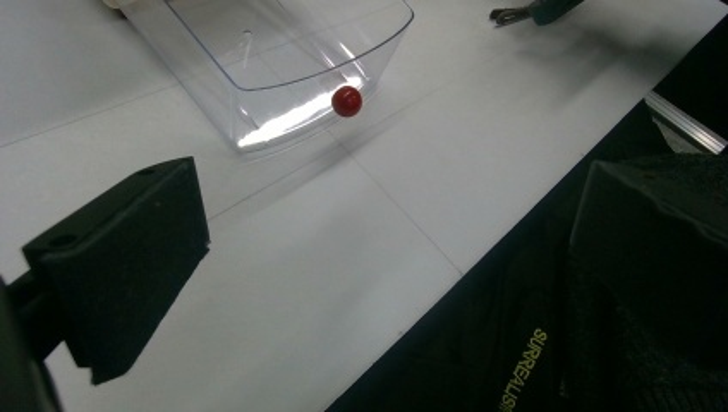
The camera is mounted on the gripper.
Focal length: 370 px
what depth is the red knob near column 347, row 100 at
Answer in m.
That's 0.204 metres.
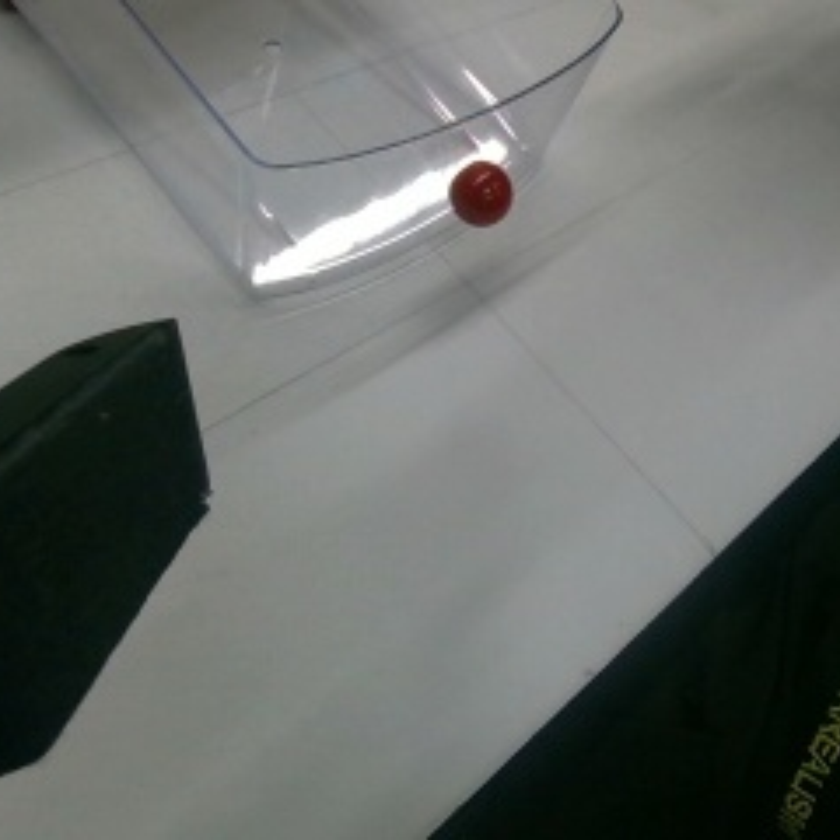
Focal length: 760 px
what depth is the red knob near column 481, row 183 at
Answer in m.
That's 0.200 metres.
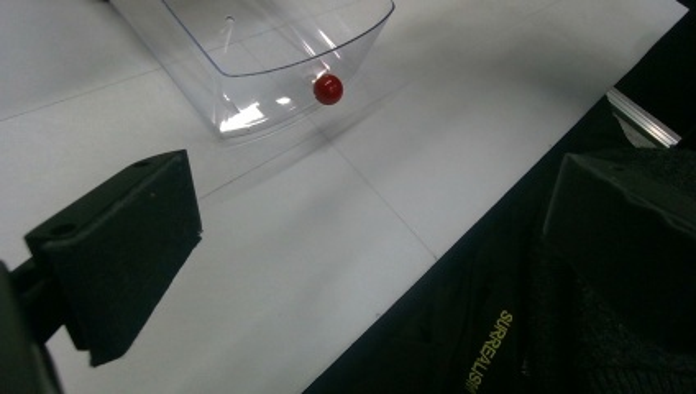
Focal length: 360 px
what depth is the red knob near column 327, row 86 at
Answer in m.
That's 0.200 metres.
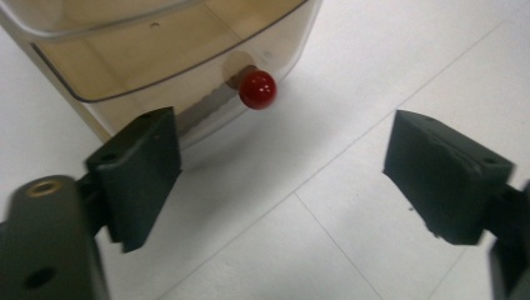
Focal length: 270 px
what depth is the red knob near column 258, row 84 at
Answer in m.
That's 0.116 metres.
